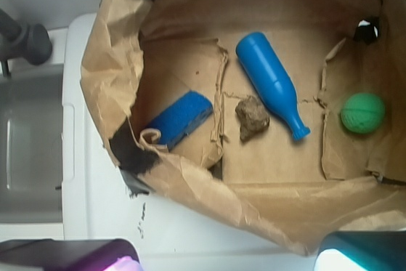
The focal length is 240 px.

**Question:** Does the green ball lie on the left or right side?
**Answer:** right

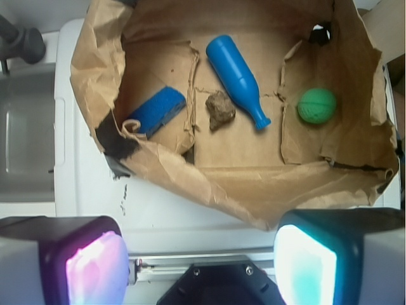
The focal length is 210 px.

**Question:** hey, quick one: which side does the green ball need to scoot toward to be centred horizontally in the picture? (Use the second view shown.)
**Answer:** left

